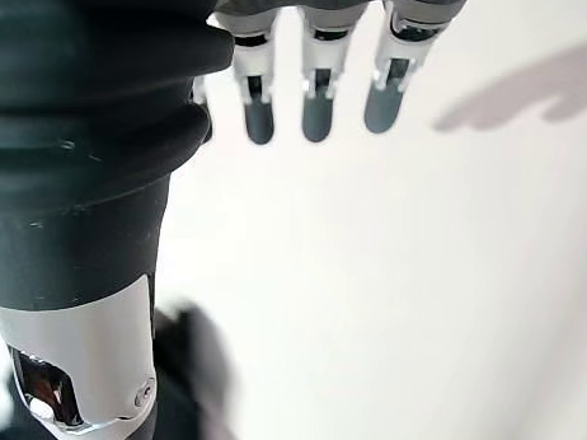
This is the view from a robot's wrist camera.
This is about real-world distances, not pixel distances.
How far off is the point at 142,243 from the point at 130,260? 0.4 cm
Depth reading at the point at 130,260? 6.7 cm
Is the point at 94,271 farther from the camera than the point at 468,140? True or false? False
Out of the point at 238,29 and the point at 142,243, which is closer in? The point at 142,243
